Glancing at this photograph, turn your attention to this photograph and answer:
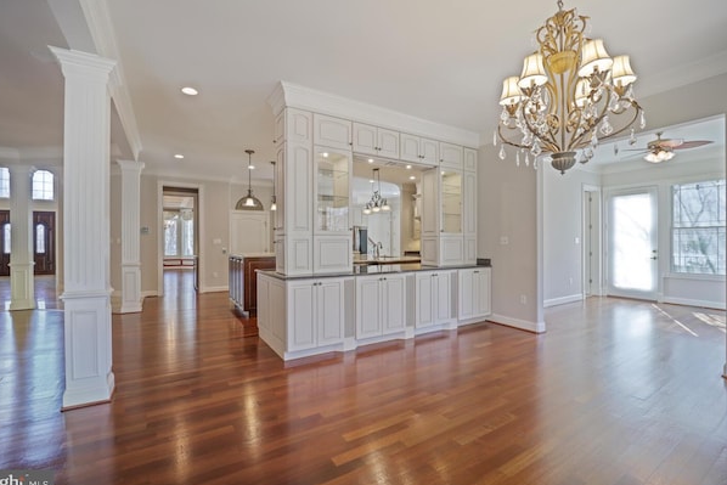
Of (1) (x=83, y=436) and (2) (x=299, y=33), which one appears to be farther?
(2) (x=299, y=33)

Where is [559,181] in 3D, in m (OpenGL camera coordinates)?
(3.87, 1.20, -6.61)

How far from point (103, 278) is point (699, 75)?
5549mm

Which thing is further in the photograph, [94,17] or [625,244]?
[625,244]

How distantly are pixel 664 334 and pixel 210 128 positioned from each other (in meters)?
6.76

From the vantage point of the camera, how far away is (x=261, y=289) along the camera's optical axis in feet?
13.7

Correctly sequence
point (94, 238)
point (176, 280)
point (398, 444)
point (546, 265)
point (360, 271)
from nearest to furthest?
point (398, 444) → point (94, 238) → point (360, 271) → point (546, 265) → point (176, 280)

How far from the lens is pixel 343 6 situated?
90.8 inches

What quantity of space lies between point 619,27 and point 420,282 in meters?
3.10

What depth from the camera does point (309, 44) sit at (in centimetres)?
275

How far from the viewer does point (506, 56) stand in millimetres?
2944

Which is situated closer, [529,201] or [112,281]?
[529,201]

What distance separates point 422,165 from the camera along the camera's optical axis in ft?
15.3

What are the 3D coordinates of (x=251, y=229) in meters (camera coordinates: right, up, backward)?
(-3.01, 0.36, -8.85)

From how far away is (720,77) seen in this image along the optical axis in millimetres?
3061

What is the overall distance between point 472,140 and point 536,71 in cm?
297

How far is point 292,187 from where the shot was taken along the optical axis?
353cm

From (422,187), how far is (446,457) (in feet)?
12.2

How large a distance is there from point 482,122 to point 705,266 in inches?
205

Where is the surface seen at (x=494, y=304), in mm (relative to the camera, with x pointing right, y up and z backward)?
(2003, -947, -5159)

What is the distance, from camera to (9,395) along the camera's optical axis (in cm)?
263

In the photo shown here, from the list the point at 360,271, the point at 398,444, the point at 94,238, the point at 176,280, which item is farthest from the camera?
the point at 176,280

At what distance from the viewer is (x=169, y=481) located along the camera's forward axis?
171 centimetres
